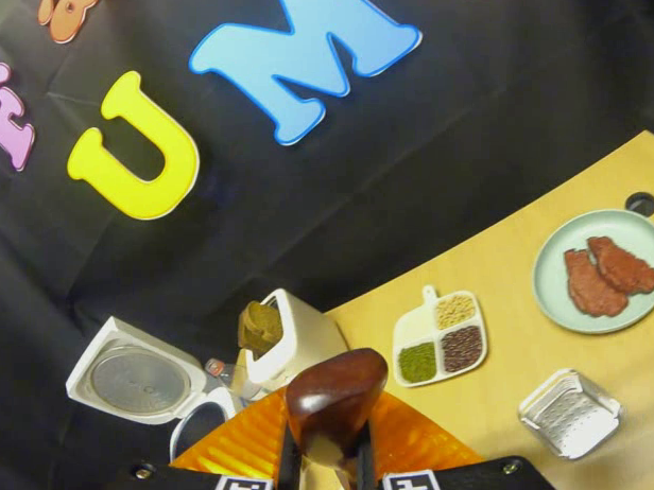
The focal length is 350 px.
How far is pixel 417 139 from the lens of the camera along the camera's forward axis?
572 millimetres

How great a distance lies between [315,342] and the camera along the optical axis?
52.7 centimetres

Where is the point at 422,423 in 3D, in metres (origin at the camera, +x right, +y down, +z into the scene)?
(0.032, 0.068, 0.097)

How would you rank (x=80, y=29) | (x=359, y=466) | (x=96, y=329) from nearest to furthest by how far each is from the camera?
(x=359, y=466) < (x=80, y=29) < (x=96, y=329)

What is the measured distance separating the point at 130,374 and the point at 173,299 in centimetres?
35.5

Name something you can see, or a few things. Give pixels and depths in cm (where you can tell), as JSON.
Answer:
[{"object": "cooker lid", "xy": [135, 379], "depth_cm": 50.1}, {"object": "chopstick holder", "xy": [293, 336], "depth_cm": 50.6}, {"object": "small clear ribbed container", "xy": [569, 413]}, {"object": "brown wooden spoon", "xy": [336, 400], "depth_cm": 7.7}, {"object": "pale green plate", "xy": [543, 299], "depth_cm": 39.3}]

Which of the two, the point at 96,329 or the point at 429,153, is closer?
the point at 429,153

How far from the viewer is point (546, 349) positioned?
359mm

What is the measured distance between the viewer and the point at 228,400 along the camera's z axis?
20.24 inches

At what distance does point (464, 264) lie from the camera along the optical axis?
0.57 m

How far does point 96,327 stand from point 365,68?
42.80 inches

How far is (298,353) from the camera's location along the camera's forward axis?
1.606ft

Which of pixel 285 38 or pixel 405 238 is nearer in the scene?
pixel 285 38

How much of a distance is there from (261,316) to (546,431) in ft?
1.54

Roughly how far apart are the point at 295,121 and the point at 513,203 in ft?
1.51

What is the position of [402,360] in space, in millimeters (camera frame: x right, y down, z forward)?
(122, 210, 512)

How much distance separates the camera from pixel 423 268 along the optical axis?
2.097 feet

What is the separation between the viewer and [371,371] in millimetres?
82
